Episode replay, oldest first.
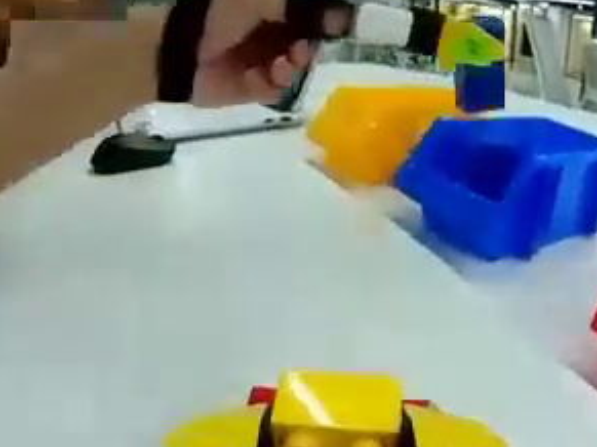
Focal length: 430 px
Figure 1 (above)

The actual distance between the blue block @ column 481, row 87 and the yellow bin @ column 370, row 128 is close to 16.6 centimeters.
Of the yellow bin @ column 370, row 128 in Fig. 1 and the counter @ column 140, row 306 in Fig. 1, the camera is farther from the yellow bin.
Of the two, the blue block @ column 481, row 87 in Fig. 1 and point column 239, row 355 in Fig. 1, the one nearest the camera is point column 239, row 355 in Fig. 1.
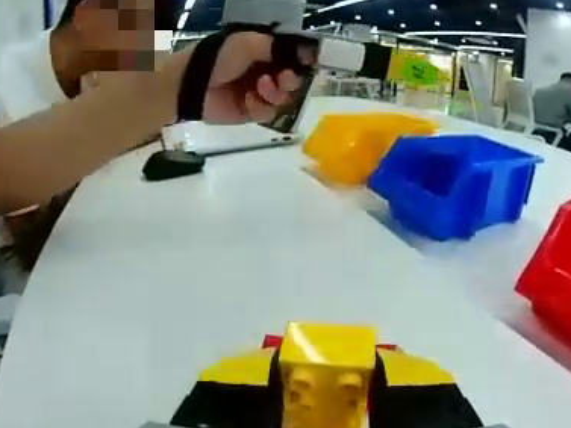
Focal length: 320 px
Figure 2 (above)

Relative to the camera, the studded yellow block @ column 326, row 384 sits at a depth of 9.3 centimeters.
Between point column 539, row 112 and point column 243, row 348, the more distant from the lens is point column 539, row 112.
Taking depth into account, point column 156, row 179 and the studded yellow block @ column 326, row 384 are 43.1 centimeters apart.
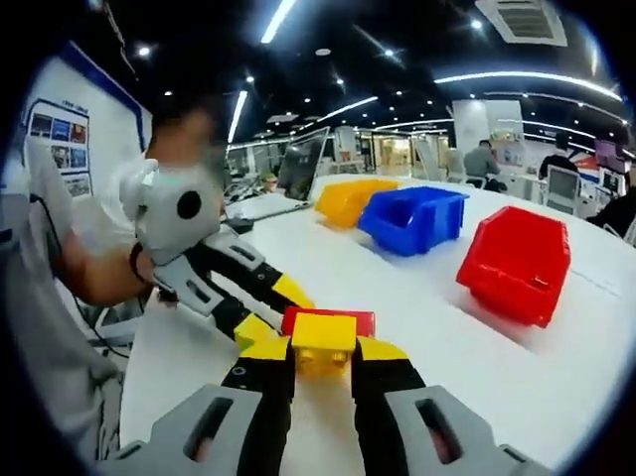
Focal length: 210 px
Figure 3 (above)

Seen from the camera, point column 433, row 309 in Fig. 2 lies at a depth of 19.8 centimeters.
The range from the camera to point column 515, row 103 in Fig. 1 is 92.6 centimeters.
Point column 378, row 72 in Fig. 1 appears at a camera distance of 133.3 centimeters.
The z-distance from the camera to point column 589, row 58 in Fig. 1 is 229.3 centimeters.
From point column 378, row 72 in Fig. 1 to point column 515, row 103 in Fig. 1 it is 52.7 centimeters.
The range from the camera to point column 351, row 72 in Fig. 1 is 131.3 centimeters.
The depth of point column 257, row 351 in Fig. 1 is 21.0 centimeters.
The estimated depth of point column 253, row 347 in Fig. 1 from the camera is 21.2 centimeters.
